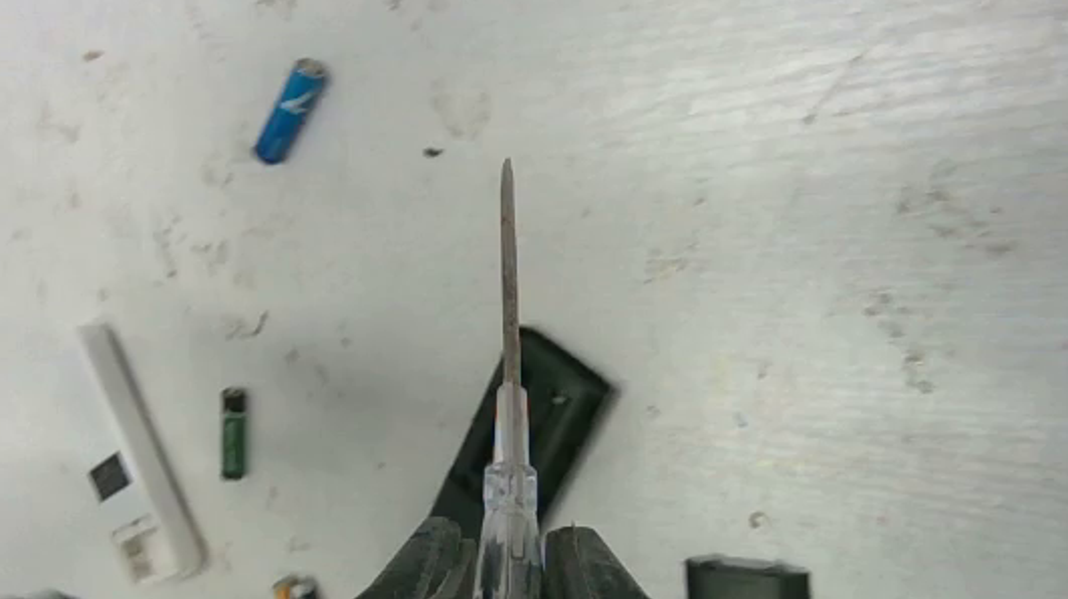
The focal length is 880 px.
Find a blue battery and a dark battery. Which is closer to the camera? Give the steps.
Blue battery: at (308, 77), depth ≈ 30.9 cm
Dark battery: at (232, 394), depth ≈ 38.3 cm
Compare the depths: 30.9 < 38.3
Closer to the camera: blue battery
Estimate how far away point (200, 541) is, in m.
0.44
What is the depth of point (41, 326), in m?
0.47
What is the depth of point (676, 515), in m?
0.28
